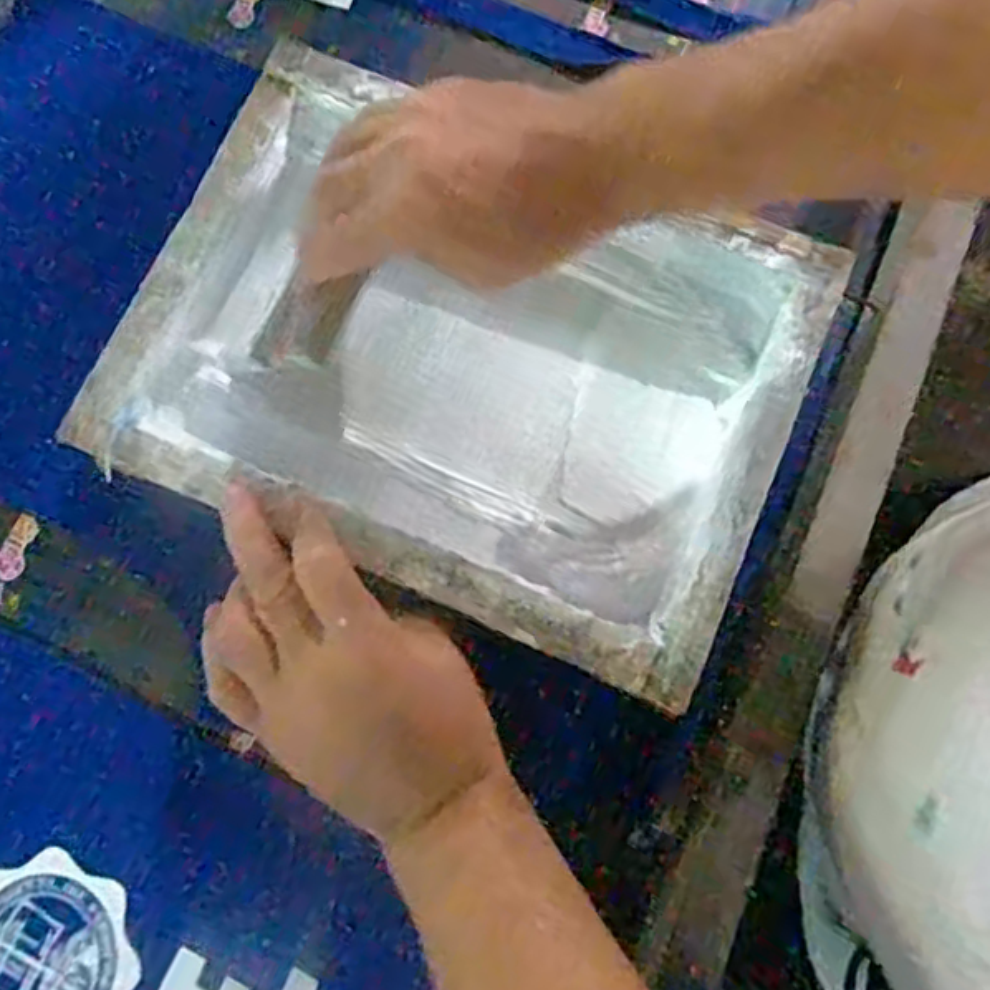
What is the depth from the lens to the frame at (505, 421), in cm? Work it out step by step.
Opposite edges: (170, 231), (771, 487)
True size across the line of sight: about 33.8 cm
Size in pixels = sqrt((771 - 170)^2 + (487 - 231)^2) = 653 px
Focal length: about 930 px
Depth = focal length * true size / size in pixels = 930 * 33.8 / 653 = 48.1 cm
